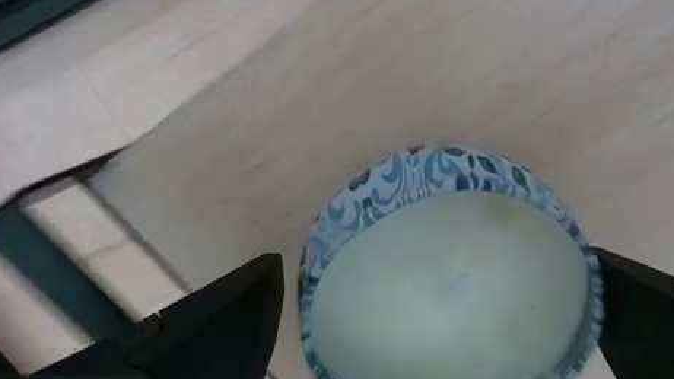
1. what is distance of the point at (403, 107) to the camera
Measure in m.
approx. 0.26 metres
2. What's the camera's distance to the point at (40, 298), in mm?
approx. 307 millimetres
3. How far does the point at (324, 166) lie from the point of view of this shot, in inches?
approx. 11 inches
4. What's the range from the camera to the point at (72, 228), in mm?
approx. 292 millimetres
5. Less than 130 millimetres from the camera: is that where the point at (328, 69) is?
no
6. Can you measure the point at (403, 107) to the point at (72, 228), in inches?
approx. 8 inches
